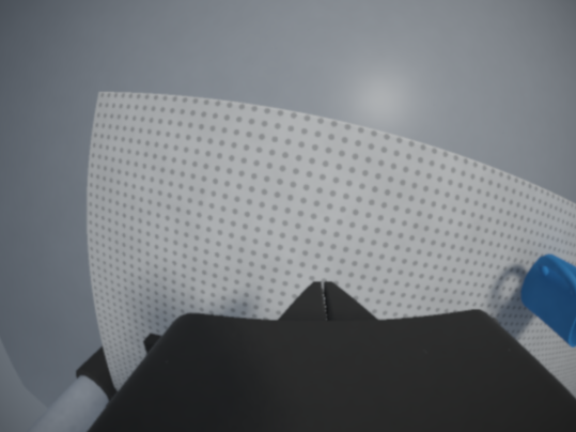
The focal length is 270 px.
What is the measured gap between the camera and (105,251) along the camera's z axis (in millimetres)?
254

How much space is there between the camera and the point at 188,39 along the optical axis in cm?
104.4

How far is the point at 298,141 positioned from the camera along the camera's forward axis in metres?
0.206

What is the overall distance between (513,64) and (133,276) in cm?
169.0

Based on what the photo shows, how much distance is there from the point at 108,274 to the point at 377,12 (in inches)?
52.97

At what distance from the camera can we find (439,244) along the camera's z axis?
0.210m

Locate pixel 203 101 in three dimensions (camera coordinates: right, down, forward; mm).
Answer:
(-73, -97, 206)

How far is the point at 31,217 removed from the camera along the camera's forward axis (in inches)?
56.18

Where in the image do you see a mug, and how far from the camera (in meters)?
(563,302), 0.142 meters

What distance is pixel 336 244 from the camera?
0.724 feet

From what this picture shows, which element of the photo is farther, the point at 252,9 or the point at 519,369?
the point at 252,9

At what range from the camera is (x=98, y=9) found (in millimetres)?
1031

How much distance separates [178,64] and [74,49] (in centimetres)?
93.7

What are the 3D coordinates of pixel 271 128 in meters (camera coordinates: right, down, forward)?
(-0.013, -0.069, 0.206)

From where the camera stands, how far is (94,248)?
0.256 metres

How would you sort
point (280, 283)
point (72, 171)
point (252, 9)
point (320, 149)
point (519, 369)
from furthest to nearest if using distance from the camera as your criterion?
point (72, 171) → point (252, 9) → point (280, 283) → point (320, 149) → point (519, 369)

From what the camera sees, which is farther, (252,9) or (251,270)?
(252,9)

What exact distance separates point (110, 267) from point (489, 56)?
1.598m
